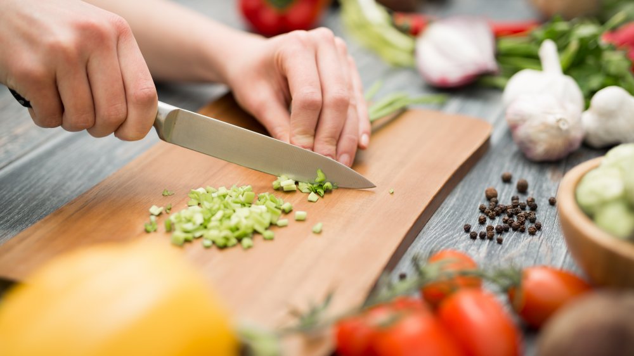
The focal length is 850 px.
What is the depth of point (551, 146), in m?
0.61
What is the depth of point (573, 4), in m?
0.84
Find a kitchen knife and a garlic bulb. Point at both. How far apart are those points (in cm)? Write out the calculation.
Kitchen knife: at (245, 147), depth ≈ 56.9 cm
Garlic bulb: at (544, 109), depth ≈ 60.8 cm
Gap in the image plane ≈ 21.3 cm
Depth gap = 60.8 - 56.9 = 3.9 cm
Straight-line distance = sqrt(gap in the image plane^2 + depth gap^2) = sqrt(21.3^2 + 3.9^2) = 21.7 cm
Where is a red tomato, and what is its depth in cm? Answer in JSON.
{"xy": [544, 292], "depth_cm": 45.5}
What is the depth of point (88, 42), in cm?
52.0
